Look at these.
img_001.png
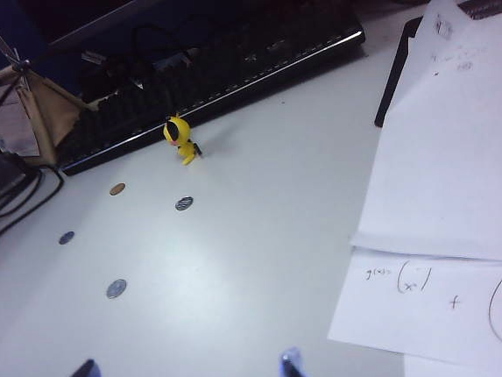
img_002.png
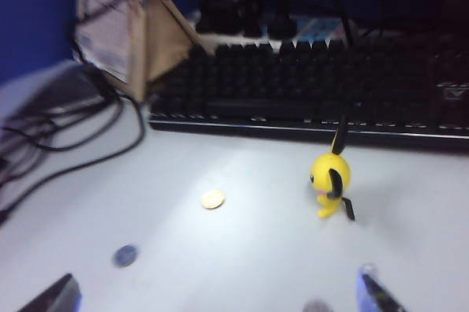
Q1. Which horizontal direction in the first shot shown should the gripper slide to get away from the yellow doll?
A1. Right.

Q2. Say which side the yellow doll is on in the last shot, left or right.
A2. Right.

